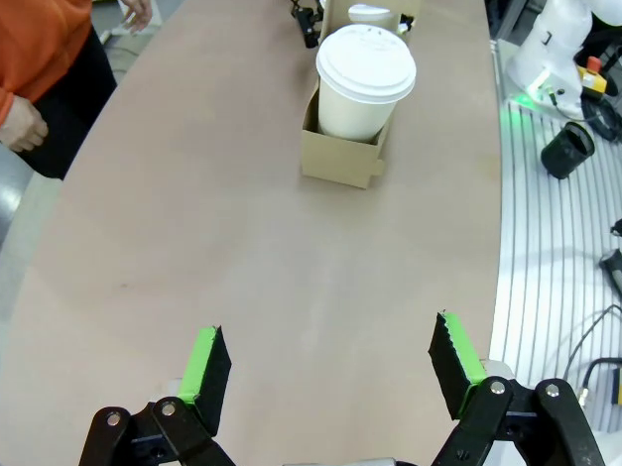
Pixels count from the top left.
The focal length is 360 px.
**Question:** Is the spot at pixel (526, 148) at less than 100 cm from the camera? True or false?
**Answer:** True

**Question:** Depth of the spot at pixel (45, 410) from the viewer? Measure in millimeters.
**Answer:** 329 mm

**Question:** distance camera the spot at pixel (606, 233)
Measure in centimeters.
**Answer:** 60.0 cm

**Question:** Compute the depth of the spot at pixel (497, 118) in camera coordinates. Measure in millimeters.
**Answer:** 502 mm

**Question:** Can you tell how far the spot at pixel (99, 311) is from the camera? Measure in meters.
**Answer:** 0.381 m

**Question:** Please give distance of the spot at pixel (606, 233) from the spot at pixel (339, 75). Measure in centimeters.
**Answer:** 71.2 cm

